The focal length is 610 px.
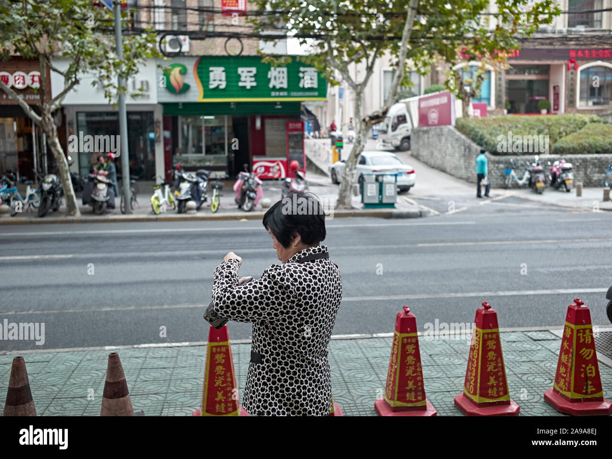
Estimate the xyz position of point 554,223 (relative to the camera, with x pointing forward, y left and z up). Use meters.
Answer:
(15.21, -6.21, 0.15)

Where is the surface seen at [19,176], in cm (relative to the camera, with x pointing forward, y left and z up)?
(2344, 1098, 204)

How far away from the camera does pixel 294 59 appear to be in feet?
77.1

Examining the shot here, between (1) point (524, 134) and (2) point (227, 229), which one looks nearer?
(2) point (227, 229)

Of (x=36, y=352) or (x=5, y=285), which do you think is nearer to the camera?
(x=36, y=352)

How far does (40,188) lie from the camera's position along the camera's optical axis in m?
16.9

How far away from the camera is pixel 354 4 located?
17761 mm

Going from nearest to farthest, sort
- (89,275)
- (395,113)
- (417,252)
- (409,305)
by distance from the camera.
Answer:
(409,305)
(89,275)
(417,252)
(395,113)

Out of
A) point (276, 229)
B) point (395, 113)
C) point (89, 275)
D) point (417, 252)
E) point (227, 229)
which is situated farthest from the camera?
point (395, 113)

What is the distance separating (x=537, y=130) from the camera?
1049 inches

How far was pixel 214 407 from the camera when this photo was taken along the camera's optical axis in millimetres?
4100

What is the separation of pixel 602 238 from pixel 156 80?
16520mm

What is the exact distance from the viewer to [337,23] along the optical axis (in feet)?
60.3

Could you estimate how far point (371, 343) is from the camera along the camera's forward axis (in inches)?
243

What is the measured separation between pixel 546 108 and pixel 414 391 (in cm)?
4151

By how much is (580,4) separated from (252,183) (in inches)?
1306

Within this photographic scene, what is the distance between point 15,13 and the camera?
1404cm

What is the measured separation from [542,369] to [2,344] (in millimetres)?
5384

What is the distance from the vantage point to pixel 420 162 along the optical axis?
31.6 meters

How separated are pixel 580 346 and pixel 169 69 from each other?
17093 mm

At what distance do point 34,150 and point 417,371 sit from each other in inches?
889

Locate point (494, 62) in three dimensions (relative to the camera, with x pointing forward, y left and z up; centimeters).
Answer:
(2885, -895, 790)
